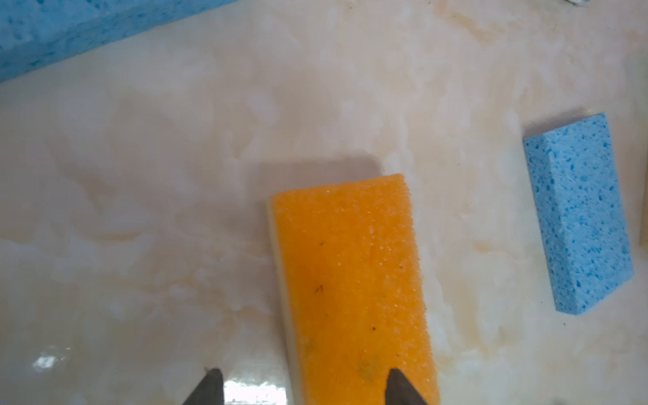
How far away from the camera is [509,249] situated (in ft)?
0.668

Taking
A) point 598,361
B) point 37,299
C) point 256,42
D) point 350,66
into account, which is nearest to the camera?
point 37,299

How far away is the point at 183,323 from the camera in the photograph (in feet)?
0.386

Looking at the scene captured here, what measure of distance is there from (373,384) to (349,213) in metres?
0.075

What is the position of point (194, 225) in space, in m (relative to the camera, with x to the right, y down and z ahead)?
(-0.057, 0.010, 0.122)

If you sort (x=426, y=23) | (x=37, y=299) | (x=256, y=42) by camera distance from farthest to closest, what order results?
(x=426, y=23) → (x=256, y=42) → (x=37, y=299)

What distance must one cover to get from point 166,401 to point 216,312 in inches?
1.51

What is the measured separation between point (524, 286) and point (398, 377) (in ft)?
0.546

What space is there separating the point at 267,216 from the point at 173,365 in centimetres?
7.1

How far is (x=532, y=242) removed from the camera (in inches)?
8.42

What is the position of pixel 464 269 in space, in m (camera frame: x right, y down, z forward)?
(0.086, 0.039, 0.186)

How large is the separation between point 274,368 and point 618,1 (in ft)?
1.268

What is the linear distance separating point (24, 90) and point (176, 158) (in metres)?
0.055

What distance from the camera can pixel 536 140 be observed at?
207 millimetres

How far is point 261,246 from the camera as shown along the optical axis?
0.444 feet

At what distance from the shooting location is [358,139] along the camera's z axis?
6.32 inches

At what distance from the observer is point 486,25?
20.7 centimetres

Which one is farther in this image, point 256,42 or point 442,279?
point 442,279

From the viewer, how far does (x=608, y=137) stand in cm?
23.2

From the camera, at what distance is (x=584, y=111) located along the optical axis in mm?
248

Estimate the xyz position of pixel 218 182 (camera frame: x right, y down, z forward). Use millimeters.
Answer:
(-48, -8, 128)

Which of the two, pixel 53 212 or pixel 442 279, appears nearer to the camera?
pixel 53 212

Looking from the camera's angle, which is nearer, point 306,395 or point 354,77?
point 306,395
